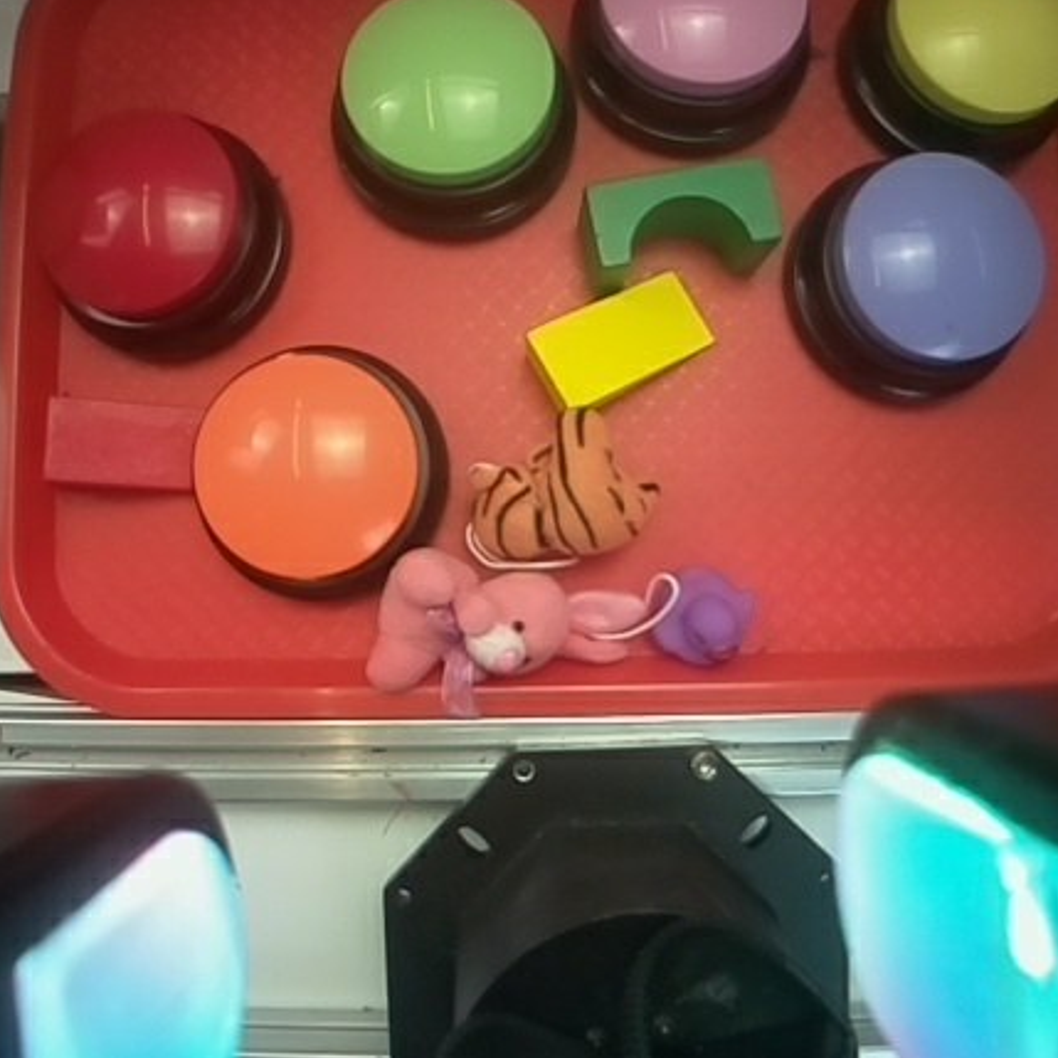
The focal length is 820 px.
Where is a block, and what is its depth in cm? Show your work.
Pixel: (620, 339)
Edges: (599, 302), (640, 383)
Span in the image = √((640 - 599)² + (383 - 302)²) = 91 px
Actual span ≈ 3.1 cm
Depth = focal length × actual span / span in the image = 820 × 3.1 / 91 = 27.9 cm
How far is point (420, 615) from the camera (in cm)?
25.9
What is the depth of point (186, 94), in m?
0.291
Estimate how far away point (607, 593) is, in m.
0.276
